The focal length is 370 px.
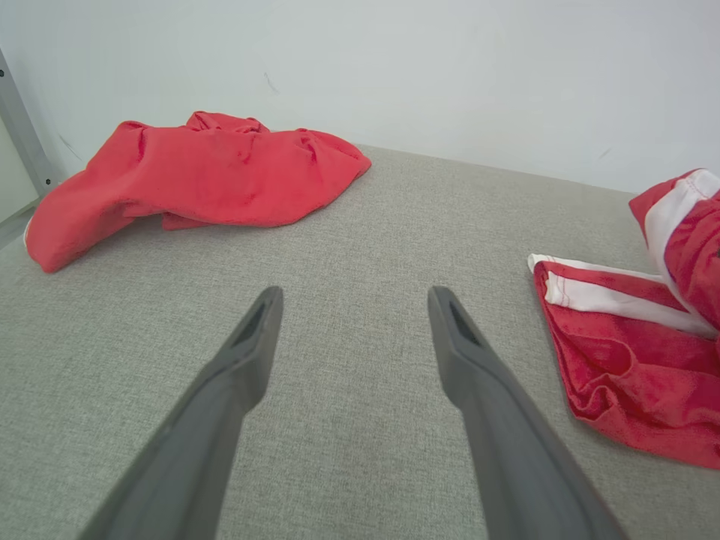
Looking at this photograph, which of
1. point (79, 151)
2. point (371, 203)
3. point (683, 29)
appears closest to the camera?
point (371, 203)

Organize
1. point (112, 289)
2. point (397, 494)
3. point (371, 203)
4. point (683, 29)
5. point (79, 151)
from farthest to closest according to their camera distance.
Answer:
point (79, 151)
point (683, 29)
point (371, 203)
point (112, 289)
point (397, 494)

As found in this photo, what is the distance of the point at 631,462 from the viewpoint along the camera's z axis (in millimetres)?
192

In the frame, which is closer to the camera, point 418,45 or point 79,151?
point 418,45

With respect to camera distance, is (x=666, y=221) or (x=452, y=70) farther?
(x=452, y=70)

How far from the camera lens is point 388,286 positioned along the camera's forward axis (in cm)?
25.5

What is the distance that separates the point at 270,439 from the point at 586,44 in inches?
24.57

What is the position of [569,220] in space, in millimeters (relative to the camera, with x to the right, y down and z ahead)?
(200, -48, 353)

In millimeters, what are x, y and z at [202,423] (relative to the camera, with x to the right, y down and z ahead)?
(-29, 28, 66)

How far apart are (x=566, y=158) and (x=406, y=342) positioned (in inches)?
21.06

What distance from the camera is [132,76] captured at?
1.973ft

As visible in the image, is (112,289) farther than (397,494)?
Yes

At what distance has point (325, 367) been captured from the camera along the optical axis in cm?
21.0

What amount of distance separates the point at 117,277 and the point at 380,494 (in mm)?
213

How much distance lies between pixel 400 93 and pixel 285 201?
0.376m

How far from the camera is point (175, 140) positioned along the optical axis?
0.260 m

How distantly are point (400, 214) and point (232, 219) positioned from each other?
0.140 m

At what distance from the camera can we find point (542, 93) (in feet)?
1.789

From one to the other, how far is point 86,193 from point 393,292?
22.2cm

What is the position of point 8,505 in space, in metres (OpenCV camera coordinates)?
(-0.161, 0.109, 0.157)

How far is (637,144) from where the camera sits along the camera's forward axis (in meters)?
0.571

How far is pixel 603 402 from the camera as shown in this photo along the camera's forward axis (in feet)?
0.656

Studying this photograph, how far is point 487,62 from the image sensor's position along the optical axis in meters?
0.529
